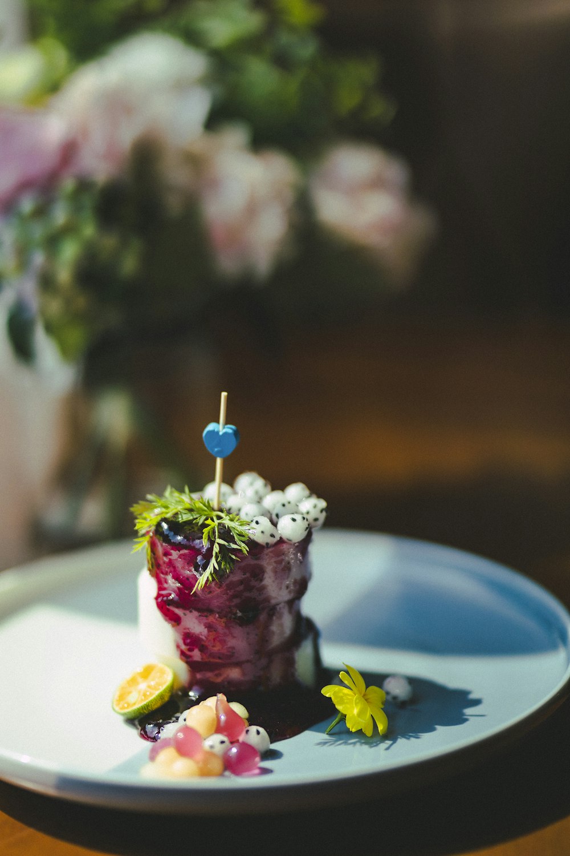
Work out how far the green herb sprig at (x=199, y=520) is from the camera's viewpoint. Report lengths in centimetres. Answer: 51.2
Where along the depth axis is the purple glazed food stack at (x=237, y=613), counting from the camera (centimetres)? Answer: 51.1
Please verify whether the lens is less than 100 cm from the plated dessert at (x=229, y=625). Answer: yes
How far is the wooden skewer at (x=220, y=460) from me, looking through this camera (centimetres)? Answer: 51.9
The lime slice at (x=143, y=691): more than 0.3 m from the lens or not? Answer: yes
